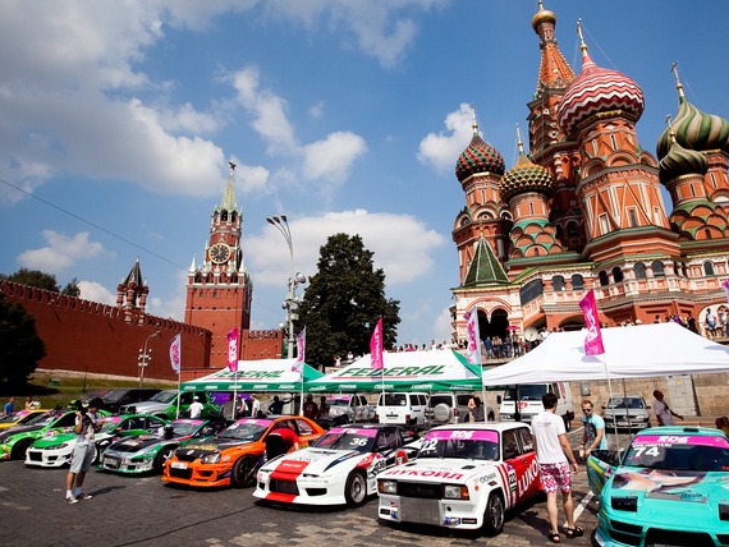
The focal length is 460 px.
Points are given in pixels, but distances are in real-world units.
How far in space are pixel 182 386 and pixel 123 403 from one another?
5791 millimetres

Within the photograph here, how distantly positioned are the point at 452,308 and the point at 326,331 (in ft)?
37.7

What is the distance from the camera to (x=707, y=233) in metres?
35.0

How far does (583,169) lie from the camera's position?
35729 mm

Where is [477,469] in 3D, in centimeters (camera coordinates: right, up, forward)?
(163, -282, 651)

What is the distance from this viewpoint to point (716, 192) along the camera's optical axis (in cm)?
4090

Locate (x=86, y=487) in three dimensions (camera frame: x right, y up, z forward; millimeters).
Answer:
(-5796, -4480, 9925)

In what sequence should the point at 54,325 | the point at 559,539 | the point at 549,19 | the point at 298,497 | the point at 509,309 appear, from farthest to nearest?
1. the point at 549,19
2. the point at 54,325
3. the point at 509,309
4. the point at 298,497
5. the point at 559,539

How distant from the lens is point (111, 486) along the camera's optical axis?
1006 centimetres

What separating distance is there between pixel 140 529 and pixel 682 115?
52784mm

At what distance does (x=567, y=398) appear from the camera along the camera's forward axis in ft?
68.4

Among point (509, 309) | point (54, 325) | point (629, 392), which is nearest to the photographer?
point (629, 392)

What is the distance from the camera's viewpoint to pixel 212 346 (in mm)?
72798

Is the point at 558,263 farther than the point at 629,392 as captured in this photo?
Yes

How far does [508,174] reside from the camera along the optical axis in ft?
133

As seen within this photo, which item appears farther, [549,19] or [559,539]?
[549,19]

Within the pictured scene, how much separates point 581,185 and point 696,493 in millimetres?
34719

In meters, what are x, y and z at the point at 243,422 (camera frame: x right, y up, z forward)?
(-2.94, -3.65, 11.39)

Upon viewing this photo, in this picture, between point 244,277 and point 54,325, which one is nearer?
point 54,325

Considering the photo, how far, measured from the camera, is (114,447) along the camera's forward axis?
1157 cm

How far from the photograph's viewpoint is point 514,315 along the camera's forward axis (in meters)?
33.8

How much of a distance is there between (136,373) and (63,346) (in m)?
8.59

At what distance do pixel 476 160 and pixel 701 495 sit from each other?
43.7m
